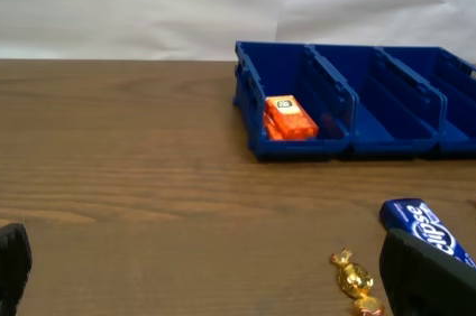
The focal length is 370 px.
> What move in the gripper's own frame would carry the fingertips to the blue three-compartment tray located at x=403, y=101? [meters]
right: 0.227, down: 0.107, forward: 0.344
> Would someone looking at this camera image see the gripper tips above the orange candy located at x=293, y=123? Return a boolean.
False
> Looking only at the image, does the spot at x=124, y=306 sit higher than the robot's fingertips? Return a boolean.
False
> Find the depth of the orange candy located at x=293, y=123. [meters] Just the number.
0.388
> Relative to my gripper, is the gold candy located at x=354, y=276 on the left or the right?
right
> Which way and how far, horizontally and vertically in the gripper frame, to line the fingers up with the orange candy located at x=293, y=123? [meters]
right: 0.084, down: 0.107
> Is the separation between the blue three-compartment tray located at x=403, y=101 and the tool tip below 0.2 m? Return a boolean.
False
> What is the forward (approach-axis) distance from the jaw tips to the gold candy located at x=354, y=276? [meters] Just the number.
0.127
